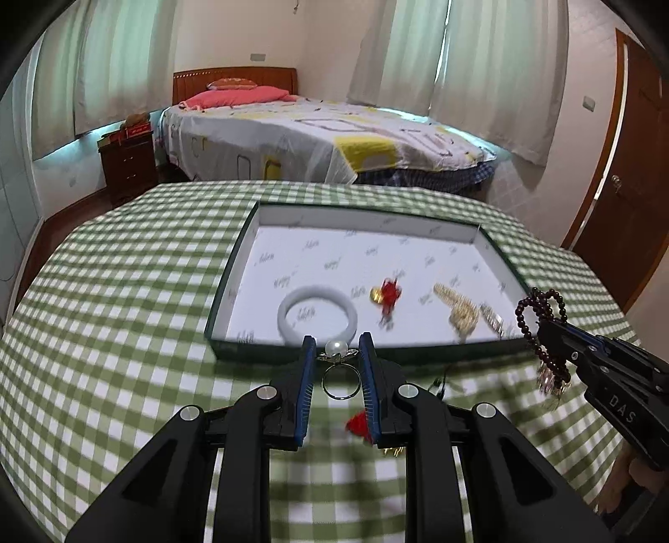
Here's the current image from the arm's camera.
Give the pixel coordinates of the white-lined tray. (x=234, y=272)
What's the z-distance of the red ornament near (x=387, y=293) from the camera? Around 24 cm
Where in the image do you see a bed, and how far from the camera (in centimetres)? (x=335, y=134), 57 cm
